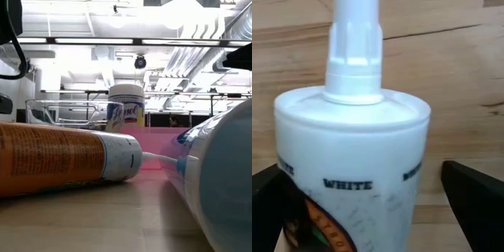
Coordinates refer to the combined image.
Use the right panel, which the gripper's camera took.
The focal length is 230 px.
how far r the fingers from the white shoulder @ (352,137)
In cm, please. about 4.8 centimeters
